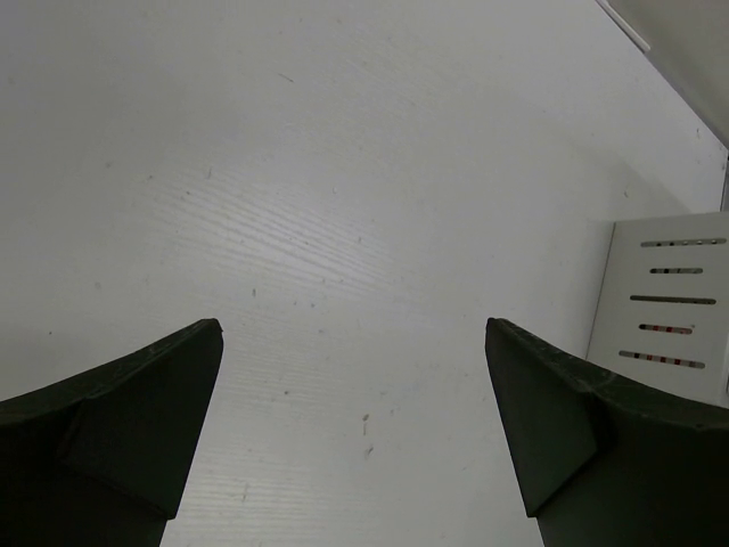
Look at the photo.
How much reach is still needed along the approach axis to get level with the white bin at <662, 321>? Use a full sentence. To be level with the white bin at <662, 321>, the gripper must still advance 166 mm.
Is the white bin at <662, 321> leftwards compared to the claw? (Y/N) N.
